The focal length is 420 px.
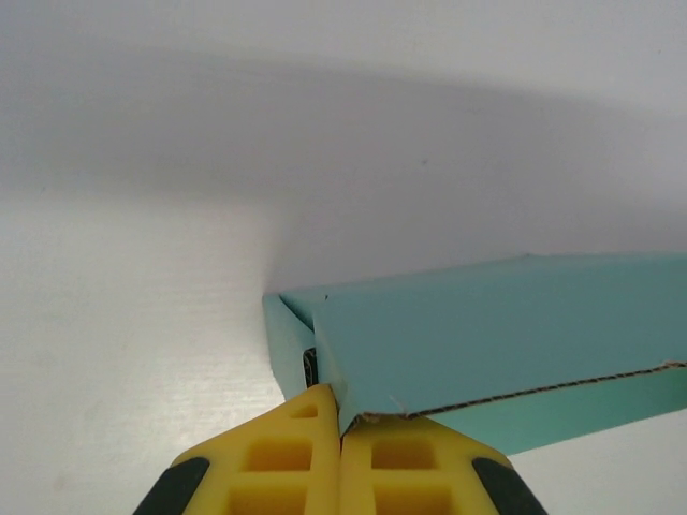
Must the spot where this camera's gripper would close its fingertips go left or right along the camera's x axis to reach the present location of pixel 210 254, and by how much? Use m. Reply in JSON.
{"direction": "left", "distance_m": 0.059}

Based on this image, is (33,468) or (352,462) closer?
(352,462)

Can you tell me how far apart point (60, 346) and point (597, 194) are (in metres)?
0.287

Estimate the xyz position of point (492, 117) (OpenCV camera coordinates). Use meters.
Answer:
(0.079, -0.073, 0.218)

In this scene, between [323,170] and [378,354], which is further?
[323,170]

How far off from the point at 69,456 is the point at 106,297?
0.072 m

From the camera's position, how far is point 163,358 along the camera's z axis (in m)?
0.187

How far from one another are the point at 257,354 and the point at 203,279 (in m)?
0.044

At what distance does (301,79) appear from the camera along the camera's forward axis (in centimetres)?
18.8

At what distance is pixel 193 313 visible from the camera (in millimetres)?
188

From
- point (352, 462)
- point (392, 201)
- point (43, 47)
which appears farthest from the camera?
point (392, 201)

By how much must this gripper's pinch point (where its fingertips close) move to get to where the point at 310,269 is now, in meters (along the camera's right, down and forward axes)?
(-0.016, -0.029, 0.108)

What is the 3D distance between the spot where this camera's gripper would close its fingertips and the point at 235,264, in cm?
11.4

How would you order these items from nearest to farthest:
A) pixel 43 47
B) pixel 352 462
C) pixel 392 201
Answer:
pixel 352 462 → pixel 43 47 → pixel 392 201

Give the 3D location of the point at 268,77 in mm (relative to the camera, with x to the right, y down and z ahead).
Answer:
(-31, -79, 184)

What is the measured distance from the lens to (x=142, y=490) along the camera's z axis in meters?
0.192

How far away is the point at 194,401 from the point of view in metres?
0.194

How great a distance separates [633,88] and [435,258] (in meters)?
0.158

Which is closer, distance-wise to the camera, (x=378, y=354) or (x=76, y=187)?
(x=378, y=354)

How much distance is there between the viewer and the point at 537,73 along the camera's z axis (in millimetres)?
222

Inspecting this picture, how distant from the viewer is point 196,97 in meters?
0.177

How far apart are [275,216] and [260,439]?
0.437ft

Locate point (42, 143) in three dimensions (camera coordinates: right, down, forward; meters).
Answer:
(-0.117, -0.045, 0.163)

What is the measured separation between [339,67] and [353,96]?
0.046ft

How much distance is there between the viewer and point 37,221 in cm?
16.6

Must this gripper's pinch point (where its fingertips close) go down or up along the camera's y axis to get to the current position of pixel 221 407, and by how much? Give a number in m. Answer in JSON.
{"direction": "down", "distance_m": 0.036}

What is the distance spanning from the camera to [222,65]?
0.583 ft
